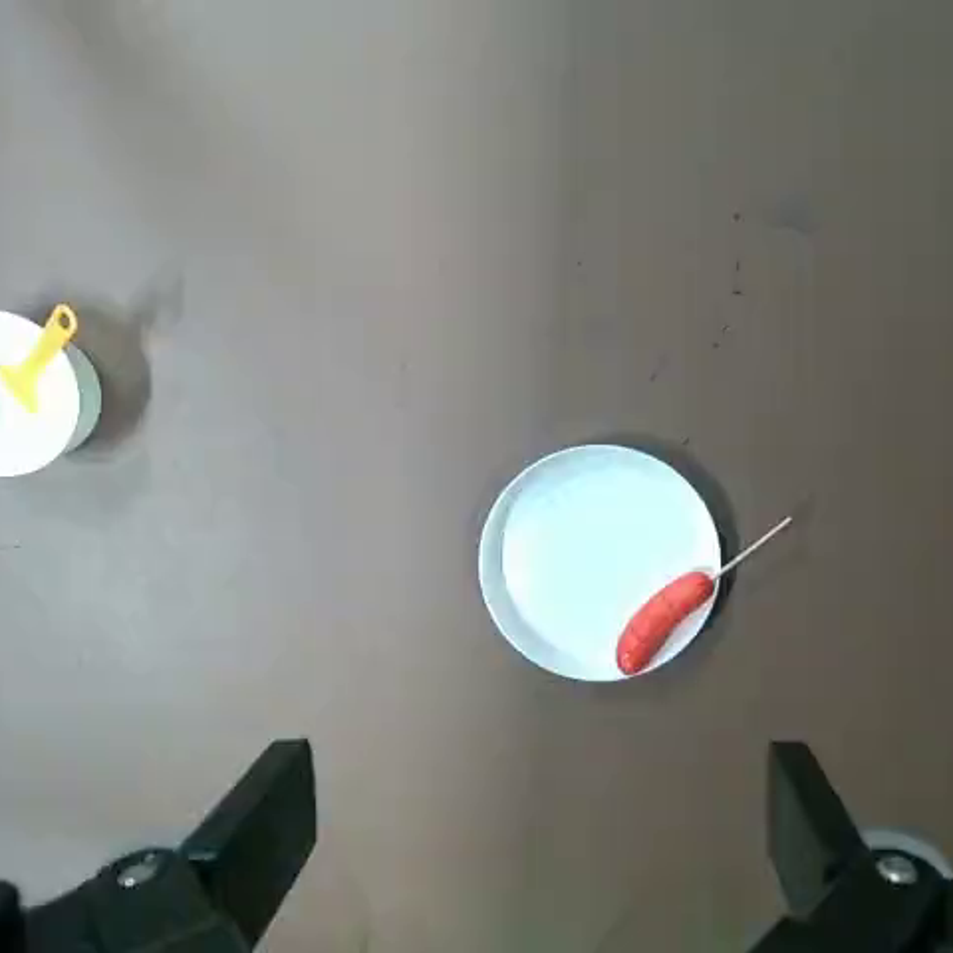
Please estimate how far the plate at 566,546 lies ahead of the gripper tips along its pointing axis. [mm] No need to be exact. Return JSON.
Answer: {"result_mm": 439}
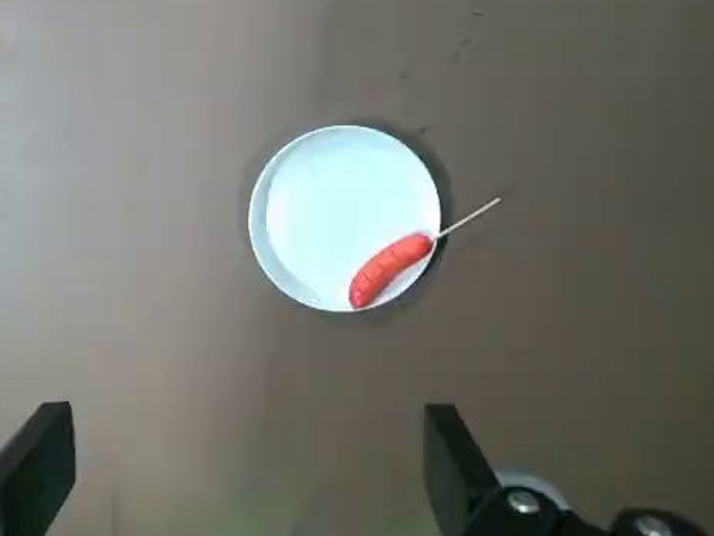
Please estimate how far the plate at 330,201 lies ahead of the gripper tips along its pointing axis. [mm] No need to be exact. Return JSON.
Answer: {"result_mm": 428}
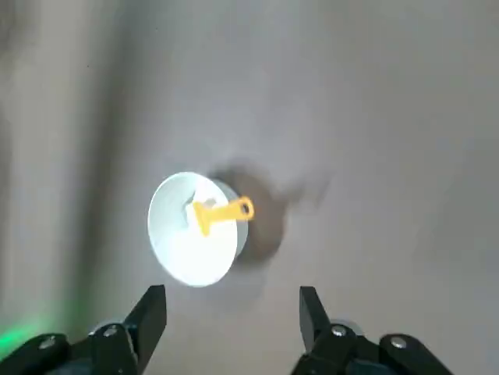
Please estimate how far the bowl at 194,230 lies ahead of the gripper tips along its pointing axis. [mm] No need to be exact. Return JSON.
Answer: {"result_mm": 198}
